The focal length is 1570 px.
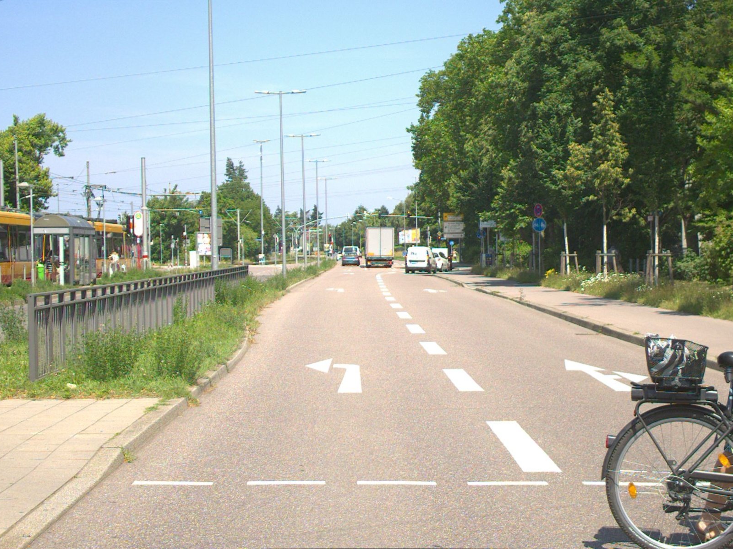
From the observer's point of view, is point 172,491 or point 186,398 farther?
point 186,398

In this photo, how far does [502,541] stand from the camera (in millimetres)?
8115

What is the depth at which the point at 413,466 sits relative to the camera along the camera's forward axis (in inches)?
427

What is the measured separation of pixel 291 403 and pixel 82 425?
327 cm

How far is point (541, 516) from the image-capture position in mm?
8886

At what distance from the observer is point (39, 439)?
1151 cm

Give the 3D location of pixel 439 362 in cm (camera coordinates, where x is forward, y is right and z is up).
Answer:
(2089, 98, -117)

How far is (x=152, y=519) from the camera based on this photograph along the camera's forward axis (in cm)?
878

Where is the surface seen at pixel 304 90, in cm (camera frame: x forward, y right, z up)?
(7127, -281, 832)

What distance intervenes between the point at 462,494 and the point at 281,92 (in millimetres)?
62417

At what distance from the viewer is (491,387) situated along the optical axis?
17.1 meters

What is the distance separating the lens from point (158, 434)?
39.3 feet

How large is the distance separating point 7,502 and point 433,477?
2821mm

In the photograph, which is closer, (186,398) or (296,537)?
(296,537)

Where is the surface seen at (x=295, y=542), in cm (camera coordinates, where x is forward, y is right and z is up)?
(804, -36, -136)

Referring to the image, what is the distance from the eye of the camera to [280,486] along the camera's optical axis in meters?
9.96

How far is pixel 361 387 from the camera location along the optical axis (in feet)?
55.5

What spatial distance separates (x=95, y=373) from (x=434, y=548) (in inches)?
323

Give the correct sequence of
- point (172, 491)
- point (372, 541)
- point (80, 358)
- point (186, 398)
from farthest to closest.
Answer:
1. point (80, 358)
2. point (186, 398)
3. point (172, 491)
4. point (372, 541)

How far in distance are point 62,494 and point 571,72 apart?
2055 inches

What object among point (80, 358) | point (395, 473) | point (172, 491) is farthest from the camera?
point (80, 358)

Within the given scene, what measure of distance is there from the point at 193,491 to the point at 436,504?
1580 millimetres

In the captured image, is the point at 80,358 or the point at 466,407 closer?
the point at 466,407
